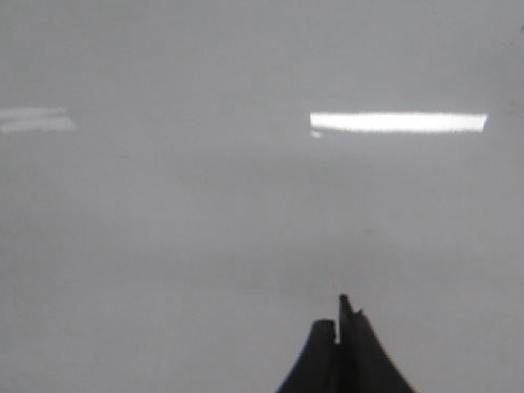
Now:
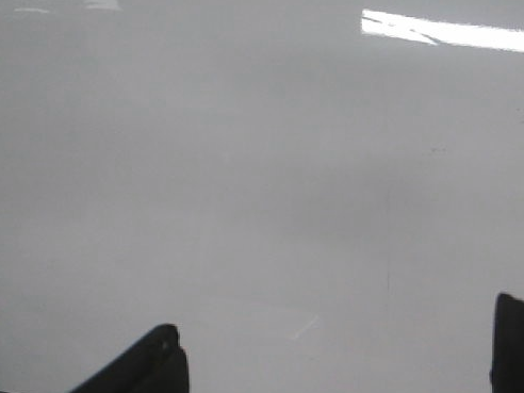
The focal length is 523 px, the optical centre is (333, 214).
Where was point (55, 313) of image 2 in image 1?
out of view
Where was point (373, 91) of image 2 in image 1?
[318, 185]
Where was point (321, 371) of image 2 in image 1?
out of view
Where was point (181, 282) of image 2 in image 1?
[147, 386]
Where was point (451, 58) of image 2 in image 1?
[384, 151]
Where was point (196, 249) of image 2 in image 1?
[161, 350]
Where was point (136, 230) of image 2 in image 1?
[100, 337]
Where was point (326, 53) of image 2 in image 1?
[273, 156]
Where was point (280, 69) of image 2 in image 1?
[232, 173]
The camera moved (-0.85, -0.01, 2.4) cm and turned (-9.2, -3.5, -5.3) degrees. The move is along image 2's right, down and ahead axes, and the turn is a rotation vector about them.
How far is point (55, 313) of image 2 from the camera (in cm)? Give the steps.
Same point in image 1: out of view, so can't triangulate
Depth by eye ≈ 40.7 cm
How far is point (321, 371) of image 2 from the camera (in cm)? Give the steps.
Same point in image 1: out of view, so can't triangulate
Depth by eye ≈ 39.2 cm
